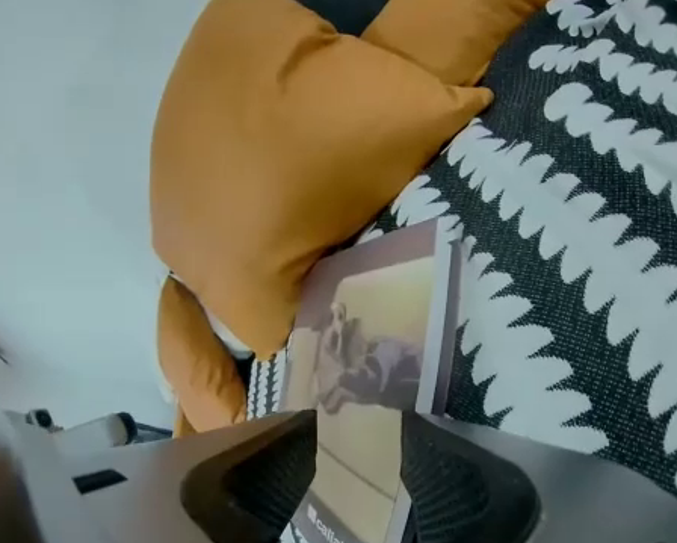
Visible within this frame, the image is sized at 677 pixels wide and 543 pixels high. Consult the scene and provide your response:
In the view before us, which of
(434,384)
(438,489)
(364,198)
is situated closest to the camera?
(438,489)

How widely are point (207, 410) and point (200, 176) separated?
480mm

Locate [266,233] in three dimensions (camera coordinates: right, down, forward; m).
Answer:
(-0.072, -0.039, 0.228)

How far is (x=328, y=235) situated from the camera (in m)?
0.222

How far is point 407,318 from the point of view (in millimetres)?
114

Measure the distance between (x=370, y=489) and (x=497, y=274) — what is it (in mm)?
133

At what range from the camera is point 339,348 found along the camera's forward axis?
0.506 ft

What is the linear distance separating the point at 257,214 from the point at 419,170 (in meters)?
0.158

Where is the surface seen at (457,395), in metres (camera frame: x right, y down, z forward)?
(0.062, 0.064, 0.099)

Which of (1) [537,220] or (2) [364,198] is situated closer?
(1) [537,220]

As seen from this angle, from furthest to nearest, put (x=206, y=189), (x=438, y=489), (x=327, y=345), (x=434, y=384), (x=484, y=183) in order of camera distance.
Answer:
(x=206, y=189)
(x=327, y=345)
(x=484, y=183)
(x=434, y=384)
(x=438, y=489)

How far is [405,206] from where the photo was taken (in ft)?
0.639

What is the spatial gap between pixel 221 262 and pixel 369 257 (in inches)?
8.71

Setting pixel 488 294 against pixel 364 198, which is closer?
pixel 488 294

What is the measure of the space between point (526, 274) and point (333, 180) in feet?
0.529

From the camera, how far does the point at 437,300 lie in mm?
108

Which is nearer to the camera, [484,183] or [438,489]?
[438,489]

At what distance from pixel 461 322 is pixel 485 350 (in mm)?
21

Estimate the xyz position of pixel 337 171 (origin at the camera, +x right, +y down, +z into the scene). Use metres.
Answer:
(-0.001, -0.085, 0.191)

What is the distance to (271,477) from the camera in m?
0.058

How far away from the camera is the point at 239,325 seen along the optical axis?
367 millimetres

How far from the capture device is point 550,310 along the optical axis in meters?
0.079

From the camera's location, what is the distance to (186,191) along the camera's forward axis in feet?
0.907
